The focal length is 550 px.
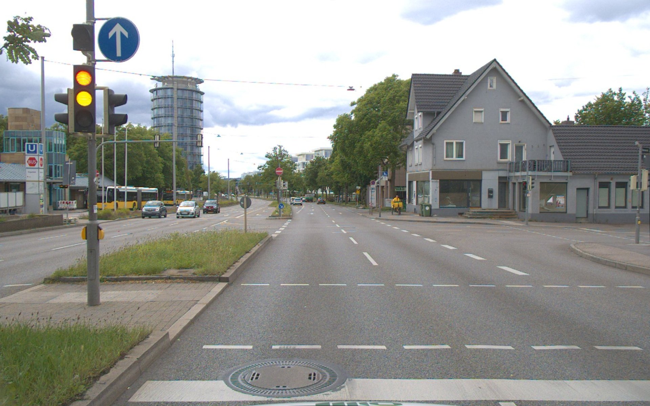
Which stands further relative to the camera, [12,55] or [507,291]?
[507,291]

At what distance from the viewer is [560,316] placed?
7464 mm

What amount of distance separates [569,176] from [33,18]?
41266 mm

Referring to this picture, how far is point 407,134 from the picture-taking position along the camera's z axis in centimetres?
5985

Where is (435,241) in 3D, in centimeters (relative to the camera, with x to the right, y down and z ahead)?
(395, 149, 2056)

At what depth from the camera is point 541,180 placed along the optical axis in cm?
3999

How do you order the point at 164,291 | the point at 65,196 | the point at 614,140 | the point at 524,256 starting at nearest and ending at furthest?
the point at 164,291 → the point at 524,256 → the point at 614,140 → the point at 65,196

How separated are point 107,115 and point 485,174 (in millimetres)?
39762

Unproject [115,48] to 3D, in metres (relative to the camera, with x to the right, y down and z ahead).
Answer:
(-2.95, -1.98, 7.52)

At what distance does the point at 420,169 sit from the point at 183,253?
3810 cm

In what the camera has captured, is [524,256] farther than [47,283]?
Yes

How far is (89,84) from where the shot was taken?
7.36 meters

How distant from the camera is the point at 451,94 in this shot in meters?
47.7

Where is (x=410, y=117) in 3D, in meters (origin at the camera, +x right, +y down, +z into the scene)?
(7.55, -7.41, 51.58)

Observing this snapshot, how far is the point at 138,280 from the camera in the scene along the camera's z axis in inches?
380

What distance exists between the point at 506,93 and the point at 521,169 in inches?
254

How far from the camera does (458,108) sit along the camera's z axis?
4384cm

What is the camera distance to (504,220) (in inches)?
1554

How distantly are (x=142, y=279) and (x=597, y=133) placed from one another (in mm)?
41559

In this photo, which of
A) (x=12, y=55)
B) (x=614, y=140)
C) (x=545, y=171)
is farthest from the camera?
(x=614, y=140)

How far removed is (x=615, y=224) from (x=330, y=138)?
3290 centimetres

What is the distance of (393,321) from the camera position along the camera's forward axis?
22.7 feet
